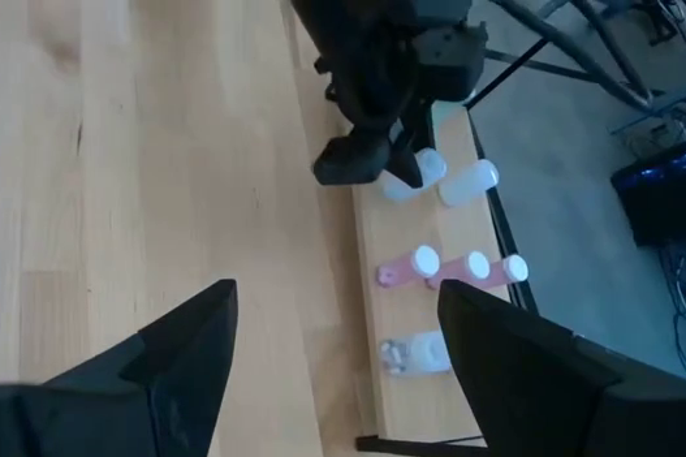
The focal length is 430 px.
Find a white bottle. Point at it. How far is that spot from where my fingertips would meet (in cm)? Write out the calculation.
Where the fingertips would meet: pixel (335, 304), depth: about 10.9 cm
White bottle: pixel (473, 181), depth: about 45.9 cm
Ahead = object depth - fingertip depth = 45.9 - 10.9 = 35.0 cm
Right of the fingertips: about 18.3 cm
Down from the fingertips: about -7.4 cm
Straight-line distance = sqrt(ahead^2 + right^2 + down^2) = sqrt(35.0^2 + 18.3^2 + (-7.4)^2) = 40.2 cm
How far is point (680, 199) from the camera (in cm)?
231.3
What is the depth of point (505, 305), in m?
0.088
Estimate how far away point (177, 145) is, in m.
0.422
